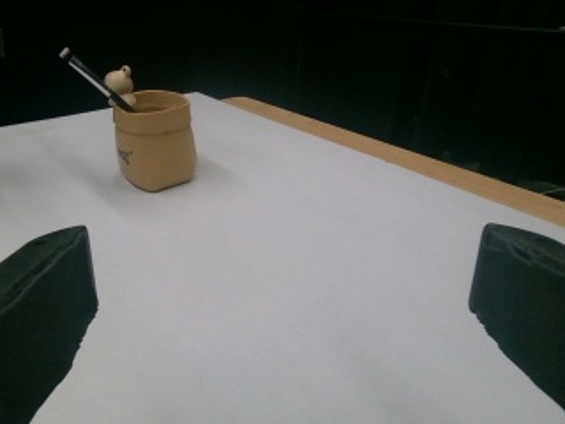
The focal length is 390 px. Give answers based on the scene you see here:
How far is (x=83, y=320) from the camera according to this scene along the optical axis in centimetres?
7.9

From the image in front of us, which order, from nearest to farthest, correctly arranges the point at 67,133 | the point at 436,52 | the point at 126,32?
the point at 67,133
the point at 126,32
the point at 436,52

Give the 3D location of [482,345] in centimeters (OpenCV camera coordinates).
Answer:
(11.0, 7.4, 22.2)

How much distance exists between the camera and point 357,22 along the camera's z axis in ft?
4.226

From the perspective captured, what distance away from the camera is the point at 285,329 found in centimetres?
22.3

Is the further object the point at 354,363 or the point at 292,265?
the point at 292,265

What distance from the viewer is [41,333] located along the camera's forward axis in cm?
6.4

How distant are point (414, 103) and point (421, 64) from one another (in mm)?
137

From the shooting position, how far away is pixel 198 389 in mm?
186

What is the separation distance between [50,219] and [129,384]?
0.615 feet

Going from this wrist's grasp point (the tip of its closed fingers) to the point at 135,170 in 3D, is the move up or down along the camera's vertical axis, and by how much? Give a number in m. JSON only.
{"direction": "up", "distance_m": 0.045}

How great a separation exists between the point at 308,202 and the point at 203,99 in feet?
1.235

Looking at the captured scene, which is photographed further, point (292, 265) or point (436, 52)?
point (436, 52)

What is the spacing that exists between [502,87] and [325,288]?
1.747 meters

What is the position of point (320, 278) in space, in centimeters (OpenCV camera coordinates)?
(2.5, 4.5, 26.4)

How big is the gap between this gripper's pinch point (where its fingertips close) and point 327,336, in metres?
0.129

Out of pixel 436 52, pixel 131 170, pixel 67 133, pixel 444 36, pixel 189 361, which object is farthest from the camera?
pixel 436 52

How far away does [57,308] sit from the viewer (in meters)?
0.069

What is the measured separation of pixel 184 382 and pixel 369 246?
0.561 ft

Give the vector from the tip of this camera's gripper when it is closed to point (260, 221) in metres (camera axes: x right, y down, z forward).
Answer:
(-0.017, 0.002, 0.209)

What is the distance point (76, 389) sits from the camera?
0.587 ft

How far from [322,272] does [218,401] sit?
11.6cm

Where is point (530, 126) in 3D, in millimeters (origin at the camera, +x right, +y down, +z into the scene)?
(1052, -366, 1734)

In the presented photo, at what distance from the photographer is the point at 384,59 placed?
139.8 cm

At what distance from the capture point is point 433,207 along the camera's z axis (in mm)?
357

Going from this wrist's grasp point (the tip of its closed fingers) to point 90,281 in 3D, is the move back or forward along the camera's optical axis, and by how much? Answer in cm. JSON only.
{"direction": "back", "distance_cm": 3.0}

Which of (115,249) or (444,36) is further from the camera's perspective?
(444,36)
